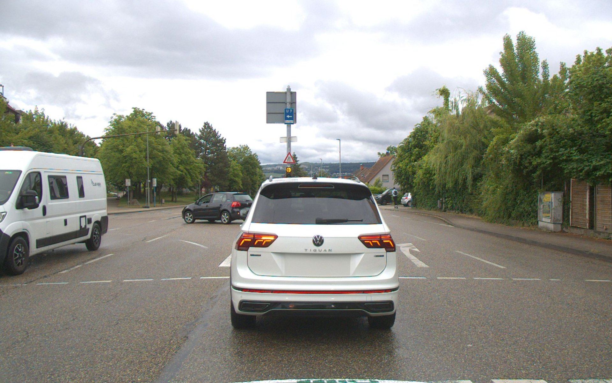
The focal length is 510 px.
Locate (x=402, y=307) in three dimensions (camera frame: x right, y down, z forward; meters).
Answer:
(0.88, 1.10, 4.99)

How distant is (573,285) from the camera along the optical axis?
872 cm

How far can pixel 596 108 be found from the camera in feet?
54.3

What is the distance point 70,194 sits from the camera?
12610 mm

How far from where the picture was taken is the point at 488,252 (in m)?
13.3

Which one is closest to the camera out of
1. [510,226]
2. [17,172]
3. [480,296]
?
[480,296]

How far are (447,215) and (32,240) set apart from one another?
26.3 meters

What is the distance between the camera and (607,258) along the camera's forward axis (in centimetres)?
1275

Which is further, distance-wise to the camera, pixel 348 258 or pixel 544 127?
pixel 544 127

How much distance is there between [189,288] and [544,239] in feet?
40.9

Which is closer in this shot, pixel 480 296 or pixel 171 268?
pixel 480 296

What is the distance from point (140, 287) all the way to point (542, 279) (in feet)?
22.9

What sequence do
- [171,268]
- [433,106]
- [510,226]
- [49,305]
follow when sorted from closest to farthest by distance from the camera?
[49,305], [171,268], [510,226], [433,106]

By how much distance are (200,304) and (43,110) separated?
53.6 metres

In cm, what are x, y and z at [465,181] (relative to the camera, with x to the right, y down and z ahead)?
(1023, -46, 3412)

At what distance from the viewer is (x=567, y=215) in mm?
18941

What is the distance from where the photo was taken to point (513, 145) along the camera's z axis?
1981 cm

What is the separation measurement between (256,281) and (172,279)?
462cm

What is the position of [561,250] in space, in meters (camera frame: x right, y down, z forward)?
(7.05, 1.67, 14.50)

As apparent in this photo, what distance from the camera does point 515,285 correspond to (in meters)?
8.61

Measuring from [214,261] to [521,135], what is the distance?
12928 mm

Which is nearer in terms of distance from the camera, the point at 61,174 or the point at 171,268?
the point at 171,268

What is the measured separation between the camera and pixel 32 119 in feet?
167
